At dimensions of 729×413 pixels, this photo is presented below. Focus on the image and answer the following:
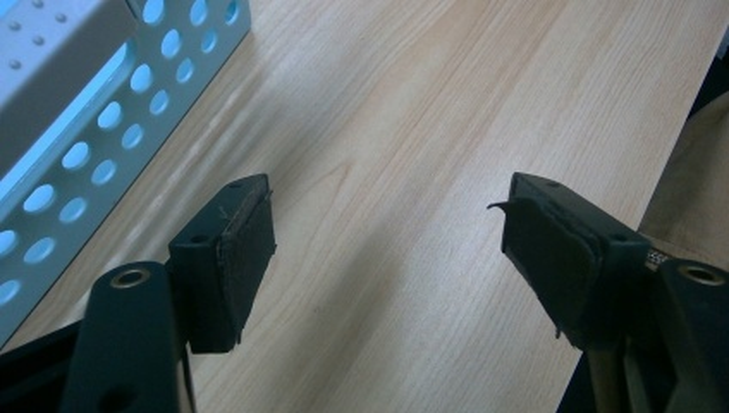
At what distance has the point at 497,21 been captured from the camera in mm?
185

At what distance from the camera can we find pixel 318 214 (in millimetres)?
149

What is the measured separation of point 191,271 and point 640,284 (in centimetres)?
8.5

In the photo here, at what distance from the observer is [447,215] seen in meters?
0.157

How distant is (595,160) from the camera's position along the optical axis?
0.173 meters

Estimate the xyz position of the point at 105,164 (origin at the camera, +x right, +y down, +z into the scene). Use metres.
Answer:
(-0.083, -0.013, 0.119)

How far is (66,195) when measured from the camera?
11.0cm

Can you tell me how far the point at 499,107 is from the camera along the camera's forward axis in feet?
0.567

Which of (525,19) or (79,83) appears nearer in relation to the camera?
(79,83)

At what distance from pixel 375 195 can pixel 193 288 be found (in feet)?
0.306

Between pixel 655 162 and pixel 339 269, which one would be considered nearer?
pixel 339 269

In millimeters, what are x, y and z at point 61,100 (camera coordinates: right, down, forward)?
(-61, -21, 75)

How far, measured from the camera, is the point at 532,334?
14.9 centimetres

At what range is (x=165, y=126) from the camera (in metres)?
0.141

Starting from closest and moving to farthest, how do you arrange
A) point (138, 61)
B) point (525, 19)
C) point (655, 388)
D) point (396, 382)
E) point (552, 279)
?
point (655, 388) → point (552, 279) → point (138, 61) → point (396, 382) → point (525, 19)

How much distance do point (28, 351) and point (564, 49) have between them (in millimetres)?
226

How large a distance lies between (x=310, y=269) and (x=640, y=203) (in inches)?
6.03
